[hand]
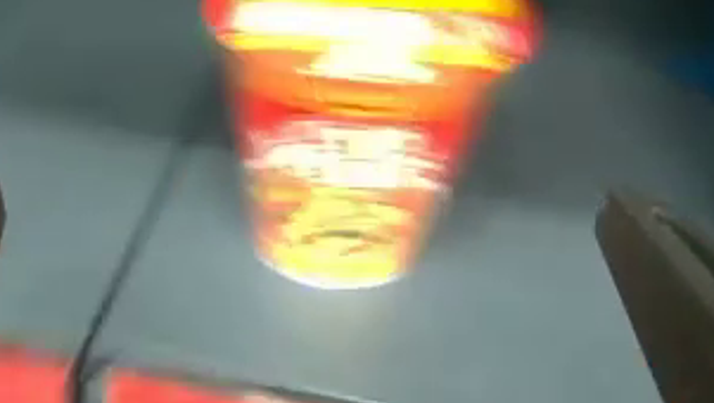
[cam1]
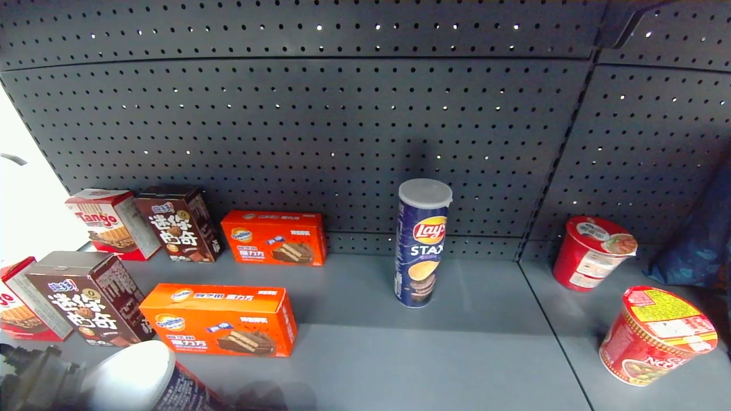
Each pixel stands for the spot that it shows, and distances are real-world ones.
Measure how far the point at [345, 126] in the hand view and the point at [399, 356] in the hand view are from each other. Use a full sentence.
Taking depth into account, the point at [345, 126] in the hand view and the point at [399, 356] in the hand view are 8.6 centimeters apart.
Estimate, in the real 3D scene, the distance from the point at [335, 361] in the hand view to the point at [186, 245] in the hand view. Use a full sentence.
Measured in 3D, the distance from the point at [335, 361] in the hand view to the point at [186, 245] in the hand view is 7.6 centimeters.
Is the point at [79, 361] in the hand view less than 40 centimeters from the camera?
yep
